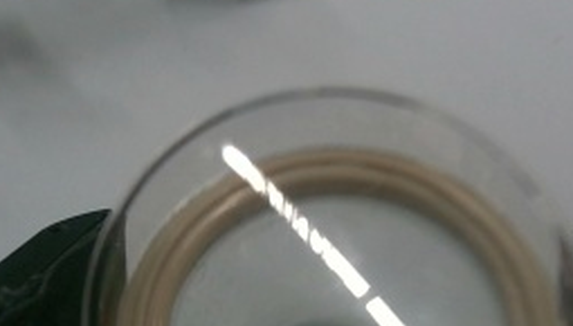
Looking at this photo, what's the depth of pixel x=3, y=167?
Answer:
24.8 cm
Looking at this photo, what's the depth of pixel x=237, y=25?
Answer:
31.4 cm
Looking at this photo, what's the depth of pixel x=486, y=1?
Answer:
31.0 cm
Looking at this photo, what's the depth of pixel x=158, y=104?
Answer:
27.0 cm
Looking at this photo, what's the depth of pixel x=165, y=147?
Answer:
24.9 cm
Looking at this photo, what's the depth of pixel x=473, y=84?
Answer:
25.9 cm
